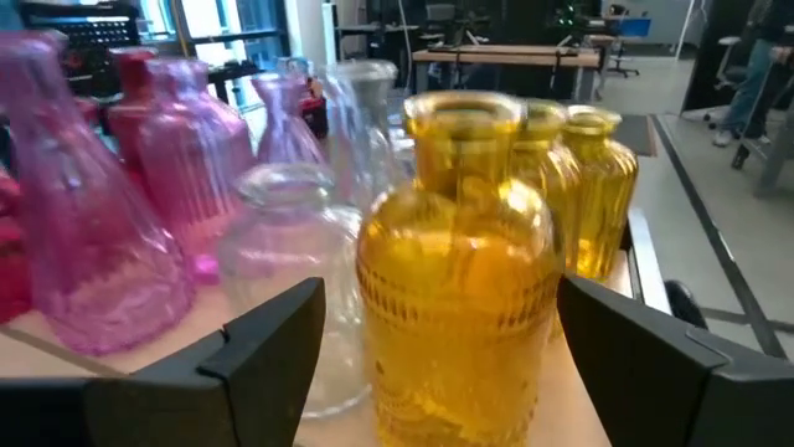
estimated depth of the yellow vase at (459, 266)	10.0 cm.
the pink vase at (114, 293) along-axis offset from the gripper tips	7.5 cm.
left/right shift for the pink vase at (114, 293)	15.3 cm left.
the yellow vase at (459, 266) in-plane end effector correction	0.3 cm right, 1.1 cm up.
